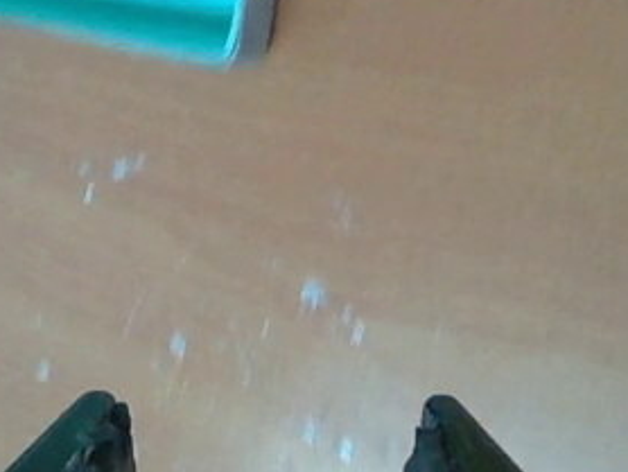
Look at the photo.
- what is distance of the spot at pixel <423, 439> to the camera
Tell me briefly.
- I'd say 3.5 inches.
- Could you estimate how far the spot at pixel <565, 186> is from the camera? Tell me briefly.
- Around 8.3 inches.
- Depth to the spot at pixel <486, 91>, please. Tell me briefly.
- I'd say 8.5 inches.
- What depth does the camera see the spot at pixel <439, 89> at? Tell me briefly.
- It's about 8.8 inches away.
